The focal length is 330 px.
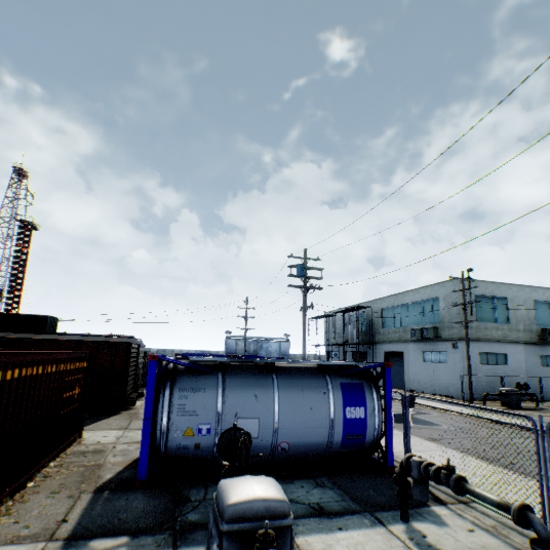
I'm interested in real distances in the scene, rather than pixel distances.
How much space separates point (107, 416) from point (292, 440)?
1073 cm

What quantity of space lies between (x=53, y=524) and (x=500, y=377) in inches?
1136

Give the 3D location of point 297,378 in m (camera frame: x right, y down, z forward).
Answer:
(0.62, 3.01, 9.17)

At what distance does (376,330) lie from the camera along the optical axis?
38132 mm

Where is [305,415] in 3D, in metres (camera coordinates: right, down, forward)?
(0.82, 3.89, 8.72)

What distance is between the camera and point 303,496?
712cm

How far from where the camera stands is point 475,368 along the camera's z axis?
2661cm

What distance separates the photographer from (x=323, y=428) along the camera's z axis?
346 inches

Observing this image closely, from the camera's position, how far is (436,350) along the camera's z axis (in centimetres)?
2916

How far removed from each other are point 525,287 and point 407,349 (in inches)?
449

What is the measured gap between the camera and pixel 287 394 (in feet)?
28.8

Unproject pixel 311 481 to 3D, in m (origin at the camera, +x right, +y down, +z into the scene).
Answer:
(0.92, 5.30, 7.98)

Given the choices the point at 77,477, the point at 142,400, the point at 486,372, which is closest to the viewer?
the point at 77,477

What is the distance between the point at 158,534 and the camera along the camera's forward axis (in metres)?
5.33

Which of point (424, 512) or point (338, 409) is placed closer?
point (424, 512)

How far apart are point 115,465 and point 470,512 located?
28.5 feet

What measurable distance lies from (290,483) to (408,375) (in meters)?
27.9

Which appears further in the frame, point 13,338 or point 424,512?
point 13,338

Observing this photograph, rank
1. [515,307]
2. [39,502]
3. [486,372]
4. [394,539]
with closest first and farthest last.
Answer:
[394,539], [39,502], [486,372], [515,307]

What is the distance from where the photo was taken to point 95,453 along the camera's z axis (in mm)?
9461

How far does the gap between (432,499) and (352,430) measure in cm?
238

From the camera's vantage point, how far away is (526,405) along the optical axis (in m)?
24.7
